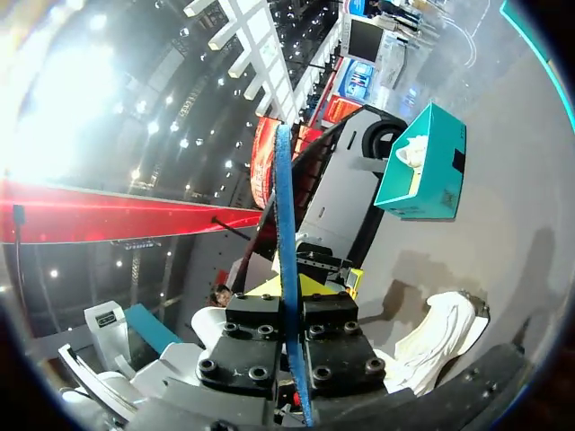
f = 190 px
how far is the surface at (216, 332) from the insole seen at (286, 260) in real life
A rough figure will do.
Approximately 52 cm.
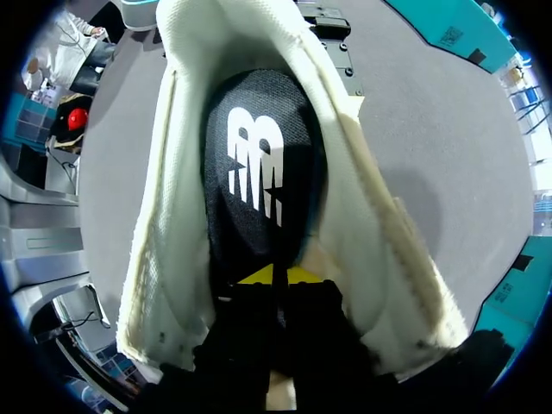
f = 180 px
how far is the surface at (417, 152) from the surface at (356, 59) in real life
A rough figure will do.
Approximately 11 cm.
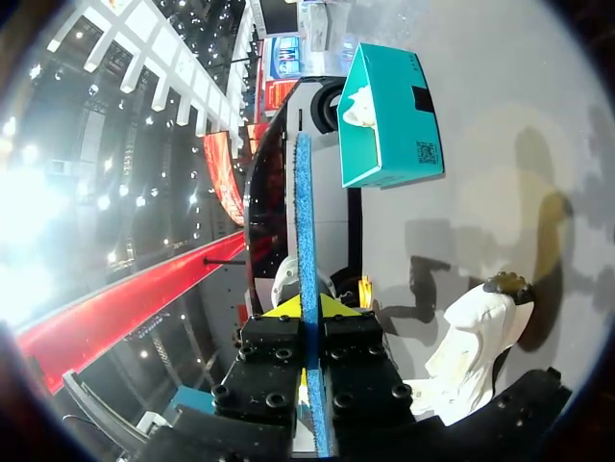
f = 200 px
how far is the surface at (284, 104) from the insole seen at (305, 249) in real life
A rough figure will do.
Approximately 293 cm.
